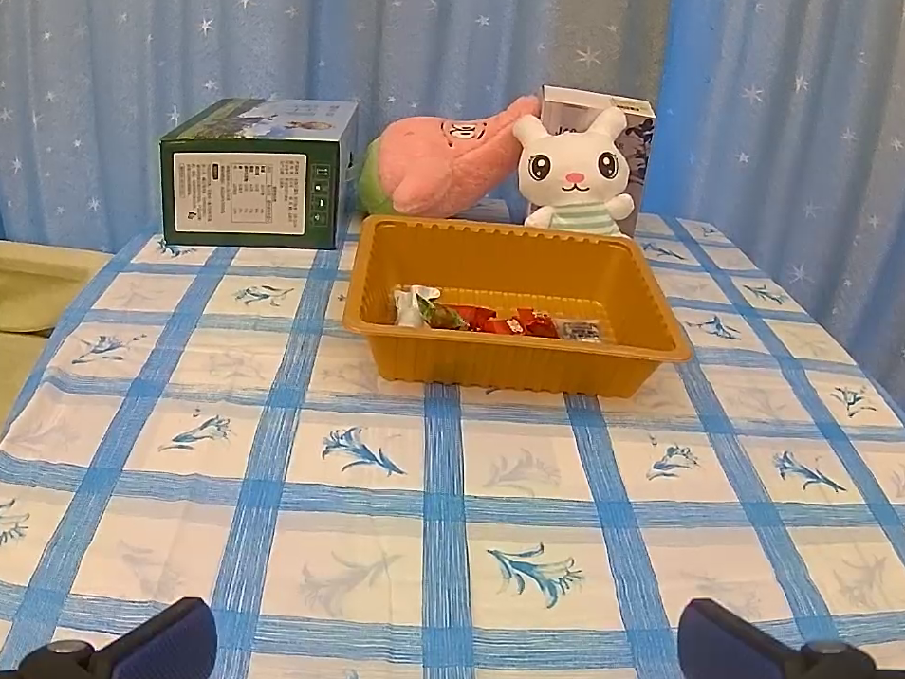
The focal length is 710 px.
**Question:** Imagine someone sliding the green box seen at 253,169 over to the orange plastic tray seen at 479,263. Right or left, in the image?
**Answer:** Right

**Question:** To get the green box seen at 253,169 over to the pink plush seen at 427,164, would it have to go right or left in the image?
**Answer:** Right

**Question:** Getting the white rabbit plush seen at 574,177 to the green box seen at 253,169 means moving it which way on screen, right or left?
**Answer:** Left

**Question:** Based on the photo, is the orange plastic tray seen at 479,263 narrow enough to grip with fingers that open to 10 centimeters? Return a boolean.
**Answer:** False

